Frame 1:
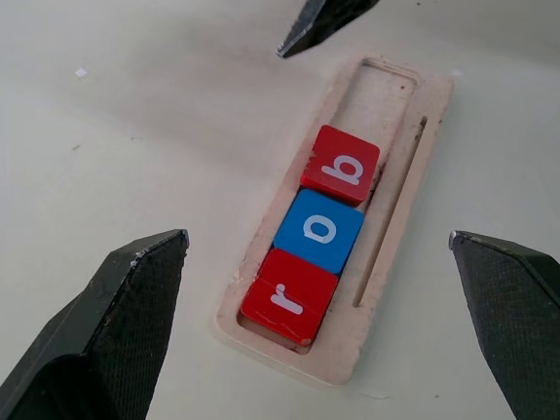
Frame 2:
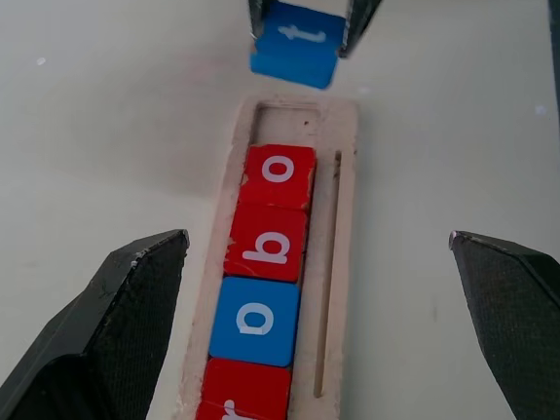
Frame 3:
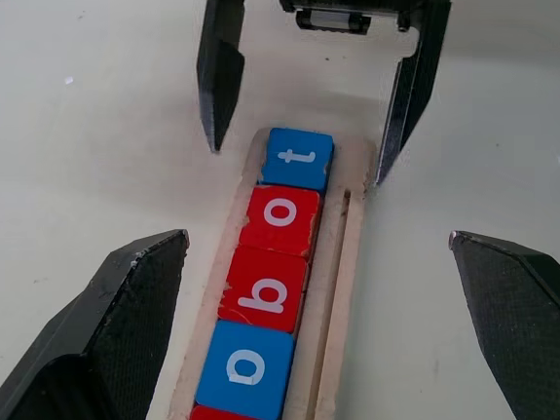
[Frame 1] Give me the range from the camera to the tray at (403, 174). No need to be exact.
Maybe 18 centimeters.
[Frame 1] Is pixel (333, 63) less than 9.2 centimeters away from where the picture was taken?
No
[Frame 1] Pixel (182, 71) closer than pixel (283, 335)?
No
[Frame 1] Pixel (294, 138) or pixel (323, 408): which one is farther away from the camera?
Looks like pixel (294, 138).
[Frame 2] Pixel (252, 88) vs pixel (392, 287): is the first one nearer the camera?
No
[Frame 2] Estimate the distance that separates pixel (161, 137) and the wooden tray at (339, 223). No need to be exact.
Just about 10 centimeters.
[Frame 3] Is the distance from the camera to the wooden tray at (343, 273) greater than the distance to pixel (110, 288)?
Yes
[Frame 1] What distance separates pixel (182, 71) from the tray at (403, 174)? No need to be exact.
The distance is about 13 centimeters.
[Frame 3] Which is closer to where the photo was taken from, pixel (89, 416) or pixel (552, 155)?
Pixel (89, 416) is closer to the camera.
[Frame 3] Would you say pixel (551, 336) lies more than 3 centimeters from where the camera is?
Yes
